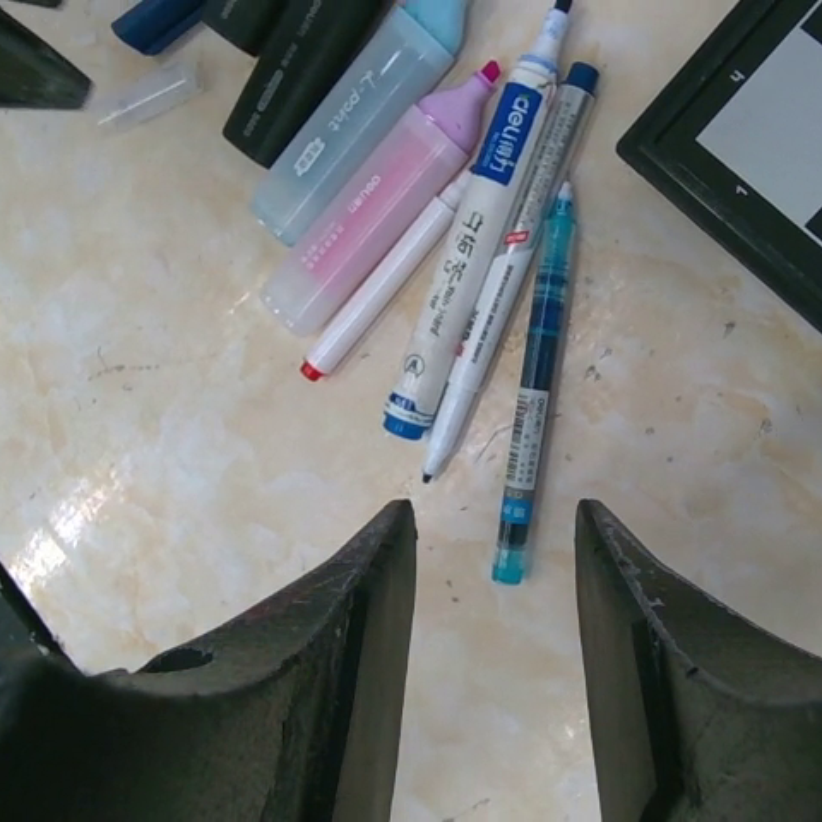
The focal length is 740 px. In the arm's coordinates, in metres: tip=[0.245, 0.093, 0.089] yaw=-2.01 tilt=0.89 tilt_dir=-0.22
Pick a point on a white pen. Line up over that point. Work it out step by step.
White pen: pixel (497, 298)
Spot straight below the gripper: (567, 483)
Offset right in the picture ≈ -0.019 m
Offset up in the picture ≈ 0.055 m
Picture right, in the arm's axes = (cos(yaw), sin(yaw)) = (cos(-2.01), sin(-2.01)) = (-0.425, -0.905)
Picture up, in the arm's axes = (-sin(yaw), cos(yaw)) = (0.905, -0.425)
Move = offset right · picture right + offset up · picture up = -0.019 · (-0.425, -0.905) + 0.055 · (0.905, -0.425) = (0.058, -0.006) m
New position = tip + move = (0.245, 0.093) + (0.058, -0.006) = (0.303, 0.087) m
Length of the move = √(0.058² + (-0.006)²) = 0.058 m
Lined up before the move (within 0.02 m)? 0.058 ≥ 0.02, so no
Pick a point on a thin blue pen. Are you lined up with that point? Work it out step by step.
Thin blue pen: pixel (553, 278)
Spot straight below the gripper: (567, 483)
Offset right in the picture ≈ -0.003 m
Offset up in the picture ≈ 0.060 m
Picture right, in the arm's axes = (cos(yaw), sin(yaw)) = (cos(-2.01), sin(-2.01)) = (-0.425, -0.905)
Picture up, in the arm's axes = (-sin(yaw), cos(yaw)) = (0.905, -0.425)
Move = offset right · picture right + offset up · picture up = -0.003 · (-0.425, -0.905) + 0.060 · (0.905, -0.425) = (0.056, -0.023) m
New position = tip + move = (0.245, 0.093) + (0.056, -0.023) = (0.301, 0.070) m
Length of the move = √(0.056² + (-0.023)²) = 0.061 m
Lined up (within 0.02 m)? 0.061 ≥ 0.02, so no
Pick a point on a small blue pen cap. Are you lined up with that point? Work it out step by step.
Small blue pen cap: pixel (583, 76)
Spot straight below the gripper: (567, 483)
Offset right in the picture ≈ 0.006 m
Offset up in the picture ≈ 0.118 m
Picture right, in the arm's axes = (cos(yaw), sin(yaw)) = (cos(-2.01), sin(-2.01)) = (-0.425, -0.905)
Picture up, in the arm's axes = (-sin(yaw), cos(yaw)) = (0.905, -0.425)
Move = offset right · picture right + offset up · picture up = 0.006 · (-0.425, -0.905) + 0.118 · (0.905, -0.425) = (0.104, -0.056) m
New position = tip + move = (0.245, 0.093) + (0.104, -0.056) = (0.349, 0.037) m
Length of the move = √(0.104² + (-0.056)²) = 0.118 m
Lined up (within 0.02 m)? 0.118 ≥ 0.02, so no
